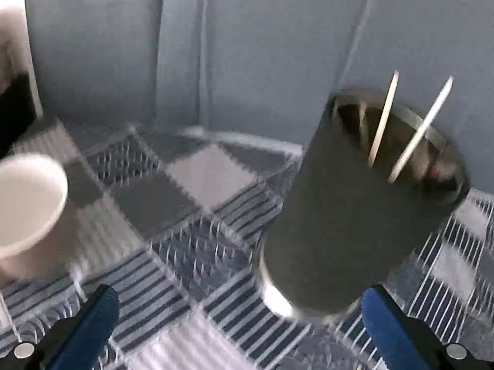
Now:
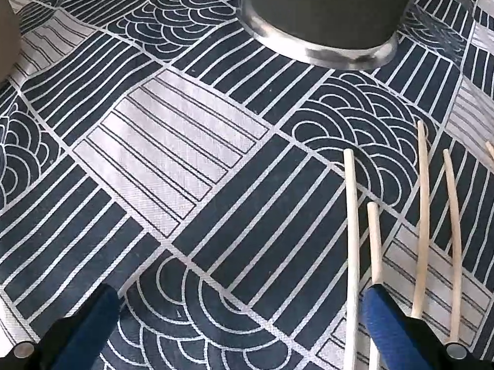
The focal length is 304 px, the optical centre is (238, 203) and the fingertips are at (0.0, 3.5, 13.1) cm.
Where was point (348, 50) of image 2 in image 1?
[324, 312]
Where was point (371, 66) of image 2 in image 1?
[339, 318]
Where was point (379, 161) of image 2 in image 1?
out of view
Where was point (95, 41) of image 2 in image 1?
[141, 257]
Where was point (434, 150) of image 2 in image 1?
out of view
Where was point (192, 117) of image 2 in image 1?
[211, 357]
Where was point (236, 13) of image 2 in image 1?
[251, 262]
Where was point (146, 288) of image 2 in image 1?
out of view
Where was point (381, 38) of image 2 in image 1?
[351, 302]
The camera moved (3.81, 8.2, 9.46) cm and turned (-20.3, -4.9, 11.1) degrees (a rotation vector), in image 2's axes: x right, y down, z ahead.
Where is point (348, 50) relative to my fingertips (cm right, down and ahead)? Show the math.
Match in image 1: (324, 312)
Lens distortion: too large to triangulate
Depth by eye ≈ 15.9 cm
Right of the camera ≈ 6.7 cm
Down from the camera ≈ -9.3 cm
Offset = (right, down, depth) - fingertips = (6.7, -9.3, 15.9) - (0.0, 3.5, 13.1) = (6.7, -12.8, 2.8) cm
Between the fingers? no
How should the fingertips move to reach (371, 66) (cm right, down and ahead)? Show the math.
Match in image 1: (339, 318)
Lens distortion: too large to triangulate
Depth by eye ≈ 16.6 cm
Right of the camera ≈ 8.5 cm
Down from the camera ≈ -8.7 cm
Offset = (right, down, depth) - fingertips = (8.5, -8.7, 16.6) - (0.0, 3.5, 13.1) = (8.5, -12.2, 3.5) cm
Between the fingers? no
